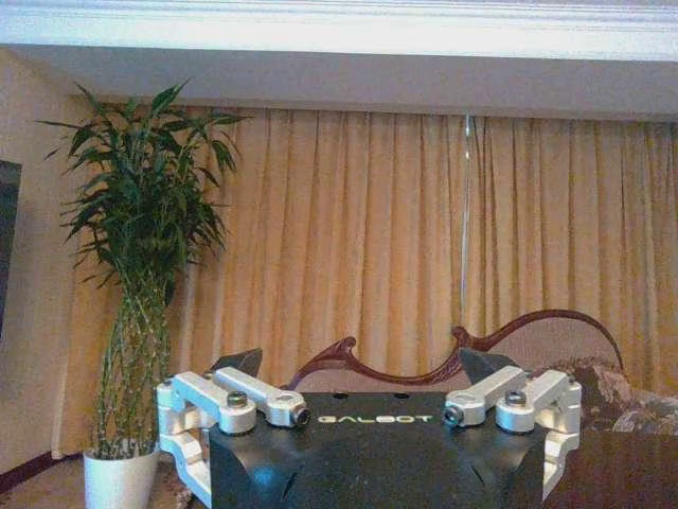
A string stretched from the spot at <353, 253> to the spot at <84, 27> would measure 1.87 metres.
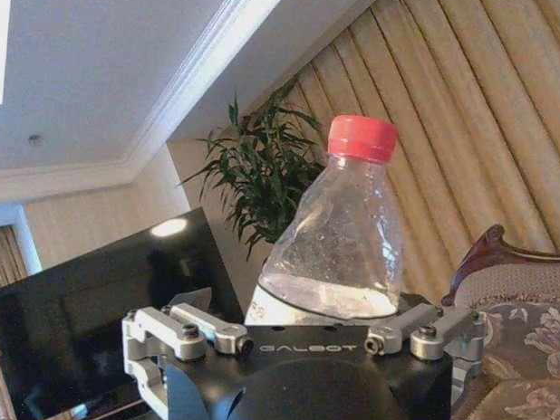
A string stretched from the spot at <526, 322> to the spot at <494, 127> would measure 1.10 metres.
